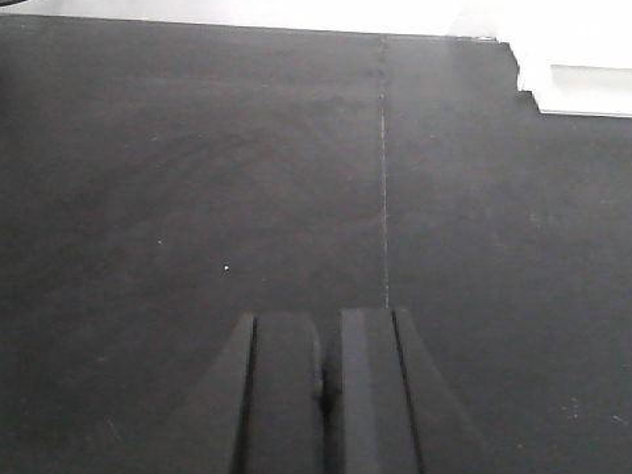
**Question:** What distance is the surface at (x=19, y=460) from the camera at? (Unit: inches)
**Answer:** ~10.8 inches

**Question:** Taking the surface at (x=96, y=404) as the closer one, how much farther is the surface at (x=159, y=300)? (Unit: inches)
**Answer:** ~2.3 inches

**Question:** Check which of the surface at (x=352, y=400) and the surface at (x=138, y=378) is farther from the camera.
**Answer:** The surface at (x=138, y=378)

